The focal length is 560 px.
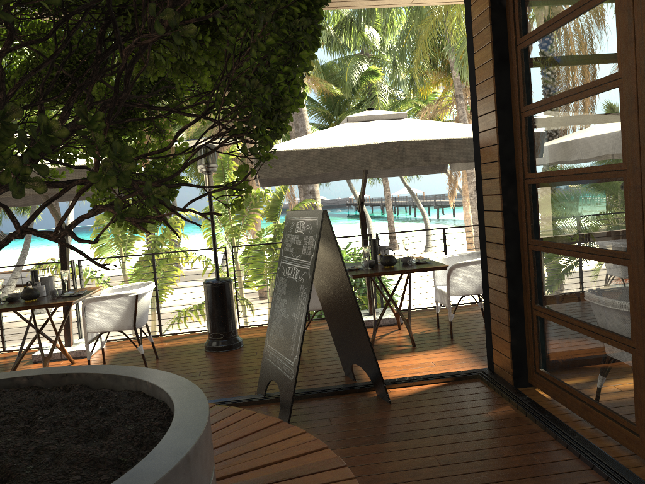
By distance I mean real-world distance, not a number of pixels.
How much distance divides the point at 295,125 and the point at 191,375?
858cm

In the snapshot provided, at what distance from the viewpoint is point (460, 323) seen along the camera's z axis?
6.06 metres

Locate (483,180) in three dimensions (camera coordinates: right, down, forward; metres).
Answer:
(1.21, -0.38, 4.19)

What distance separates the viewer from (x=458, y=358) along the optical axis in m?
4.83

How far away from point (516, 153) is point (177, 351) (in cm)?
390

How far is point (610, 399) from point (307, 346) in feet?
10.1

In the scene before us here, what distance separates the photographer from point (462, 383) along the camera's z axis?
13.8ft

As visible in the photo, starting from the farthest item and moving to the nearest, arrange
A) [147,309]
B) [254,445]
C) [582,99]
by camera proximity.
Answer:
[147,309], [582,99], [254,445]

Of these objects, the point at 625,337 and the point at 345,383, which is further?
the point at 345,383

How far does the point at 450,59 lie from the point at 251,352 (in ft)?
60.2

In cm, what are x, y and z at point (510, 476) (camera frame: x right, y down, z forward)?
(95, 123, 282)

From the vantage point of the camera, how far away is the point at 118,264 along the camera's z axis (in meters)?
44.4

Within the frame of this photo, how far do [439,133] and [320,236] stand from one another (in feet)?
5.33

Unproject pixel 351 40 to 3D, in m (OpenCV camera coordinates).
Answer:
(1.30, -8.49, 24.79)

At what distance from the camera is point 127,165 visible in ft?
2.91

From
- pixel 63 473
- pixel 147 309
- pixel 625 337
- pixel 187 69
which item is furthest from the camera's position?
pixel 147 309

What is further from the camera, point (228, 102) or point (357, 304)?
point (357, 304)

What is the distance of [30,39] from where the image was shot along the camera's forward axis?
2.44 meters

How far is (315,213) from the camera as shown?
3801 mm

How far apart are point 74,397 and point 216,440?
57 cm

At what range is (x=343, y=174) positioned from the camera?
681 centimetres

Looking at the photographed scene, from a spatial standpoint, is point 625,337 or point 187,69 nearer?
point 187,69

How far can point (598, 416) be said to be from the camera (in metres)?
3.17
